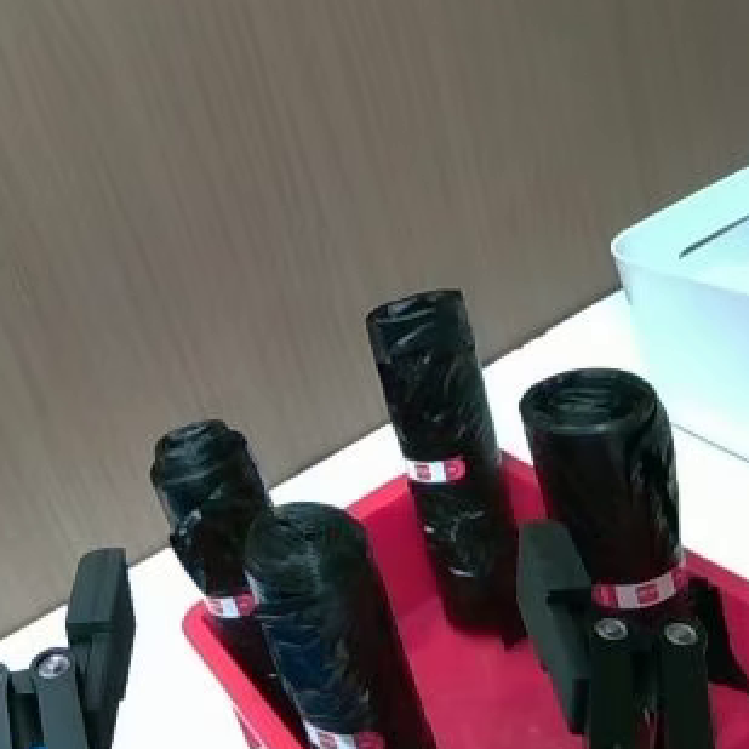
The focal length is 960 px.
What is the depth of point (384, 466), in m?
0.623
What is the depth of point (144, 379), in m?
0.584
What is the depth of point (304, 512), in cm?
30.8
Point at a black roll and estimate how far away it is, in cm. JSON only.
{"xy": [316, 582], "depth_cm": 28.6}
